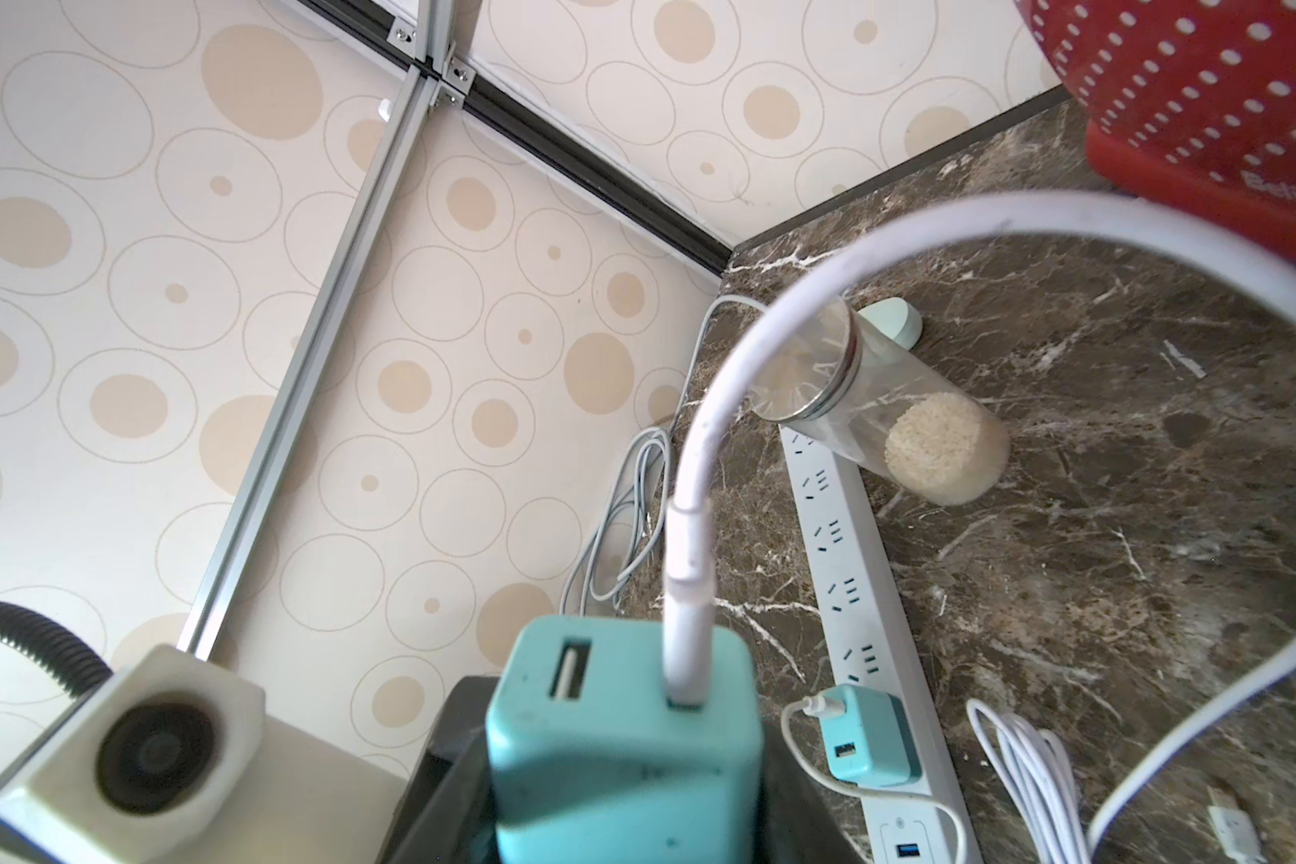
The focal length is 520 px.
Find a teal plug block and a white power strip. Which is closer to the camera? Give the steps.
Teal plug block: pixel (625, 780), depth: about 7.0 cm
White power strip: pixel (867, 632), depth: about 32.6 cm
Compare the depths: 7.0 < 32.6
Answer: teal plug block
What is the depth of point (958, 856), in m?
0.251
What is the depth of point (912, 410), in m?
0.278
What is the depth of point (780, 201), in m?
0.625
